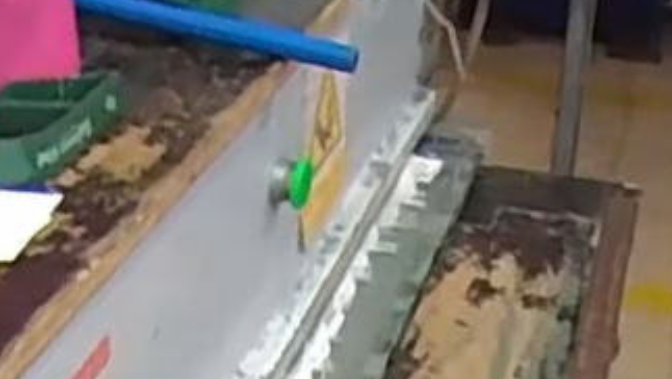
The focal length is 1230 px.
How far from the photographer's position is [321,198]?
3.567 feet

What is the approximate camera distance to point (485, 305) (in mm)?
1141

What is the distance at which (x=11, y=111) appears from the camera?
77.0 centimetres

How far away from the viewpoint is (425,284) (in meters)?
1.162

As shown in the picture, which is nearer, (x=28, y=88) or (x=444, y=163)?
(x=28, y=88)

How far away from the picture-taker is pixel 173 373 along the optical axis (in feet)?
2.663

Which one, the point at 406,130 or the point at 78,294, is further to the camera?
the point at 406,130

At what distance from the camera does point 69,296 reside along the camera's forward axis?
24.72 inches

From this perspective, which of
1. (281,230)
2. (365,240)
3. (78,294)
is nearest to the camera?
(78,294)

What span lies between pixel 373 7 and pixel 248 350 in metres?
0.421

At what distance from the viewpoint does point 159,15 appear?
0.935 m

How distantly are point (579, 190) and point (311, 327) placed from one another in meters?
0.431

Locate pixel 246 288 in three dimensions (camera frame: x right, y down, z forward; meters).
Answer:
(-0.068, 0.075, 0.938)

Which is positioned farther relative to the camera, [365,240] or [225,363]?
[365,240]

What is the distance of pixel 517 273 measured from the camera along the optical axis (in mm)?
1176

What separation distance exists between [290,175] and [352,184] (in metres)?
0.263

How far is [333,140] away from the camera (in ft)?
3.588

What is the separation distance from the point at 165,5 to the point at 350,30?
0.320 metres

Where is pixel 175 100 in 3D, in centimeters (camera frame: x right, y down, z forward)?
(-11.4, -6.3, 86.9)

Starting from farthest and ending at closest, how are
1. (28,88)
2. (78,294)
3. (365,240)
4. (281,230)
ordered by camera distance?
(365,240) → (281,230) → (28,88) → (78,294)

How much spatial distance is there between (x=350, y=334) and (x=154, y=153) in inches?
14.23

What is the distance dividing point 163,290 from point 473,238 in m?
0.535

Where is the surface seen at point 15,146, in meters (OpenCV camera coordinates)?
(-0.196, -0.026, 0.741)
